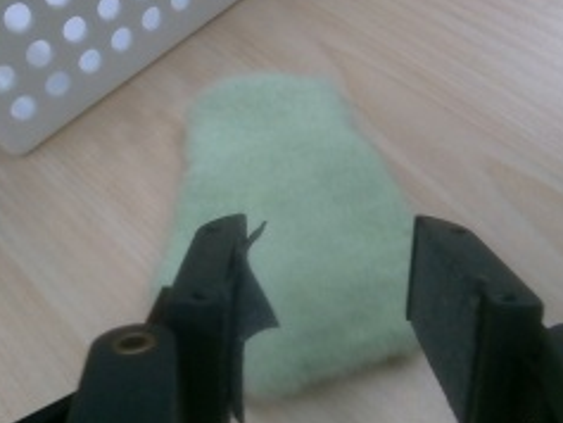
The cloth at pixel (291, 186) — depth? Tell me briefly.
Maybe 7.2 in.
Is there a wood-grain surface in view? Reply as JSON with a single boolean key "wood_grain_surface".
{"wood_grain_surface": true}
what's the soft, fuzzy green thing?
a piece of cloth
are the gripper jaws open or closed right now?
The gripper jaws are open, with a wide gap between them.
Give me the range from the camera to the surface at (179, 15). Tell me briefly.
About 8.4 in.
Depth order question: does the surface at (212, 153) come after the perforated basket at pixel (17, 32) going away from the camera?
Yes
